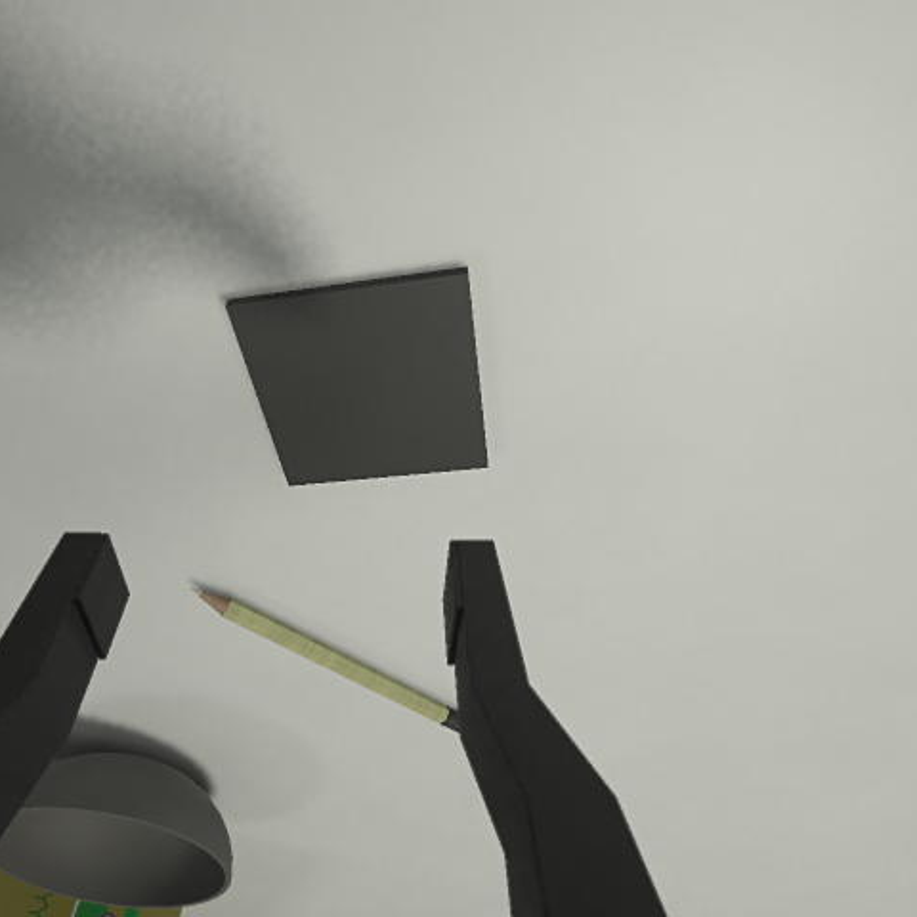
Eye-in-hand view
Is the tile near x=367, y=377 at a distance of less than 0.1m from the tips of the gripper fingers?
Yes.
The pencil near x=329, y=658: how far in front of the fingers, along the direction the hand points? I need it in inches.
The pencil near x=329, y=658: 3in.
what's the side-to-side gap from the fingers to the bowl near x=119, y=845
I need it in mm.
138mm left to line up with the bowl near x=119, y=845.
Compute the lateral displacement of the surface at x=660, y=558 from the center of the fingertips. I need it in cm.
Roughly 11cm right for the surface at x=660, y=558.
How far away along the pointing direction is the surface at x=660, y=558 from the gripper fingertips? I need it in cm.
Roughly 8cm.
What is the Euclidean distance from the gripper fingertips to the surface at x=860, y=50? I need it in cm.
I estimate 16cm.
